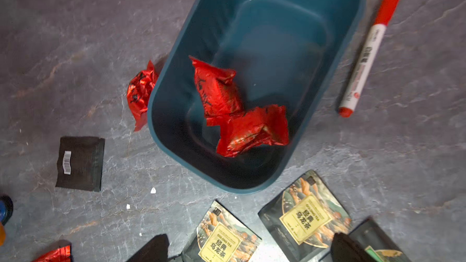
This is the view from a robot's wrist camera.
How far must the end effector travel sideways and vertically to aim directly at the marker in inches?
right: 6.4 inches, up: 5.2 inches
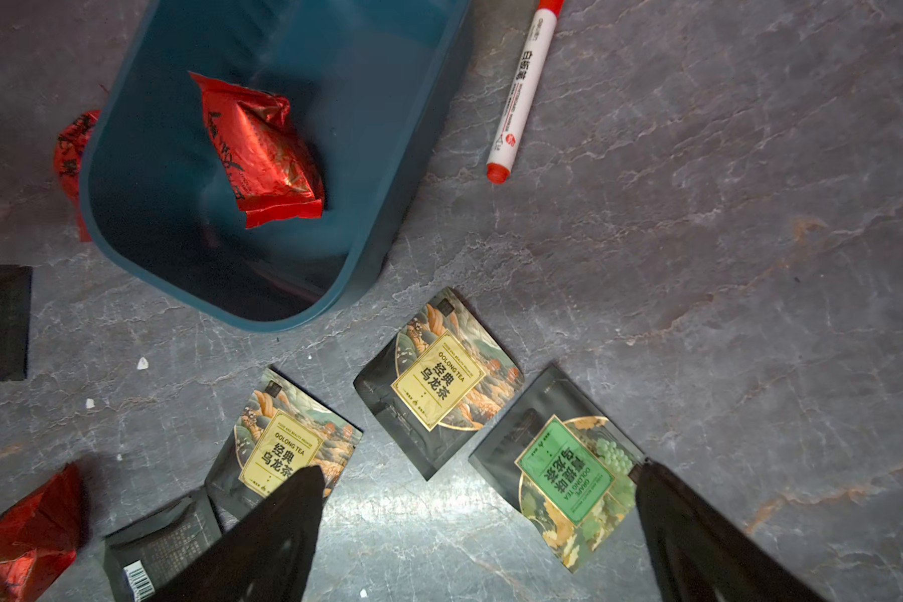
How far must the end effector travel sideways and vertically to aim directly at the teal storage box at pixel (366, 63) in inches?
left: 3.1 inches, up: 4.6 inches
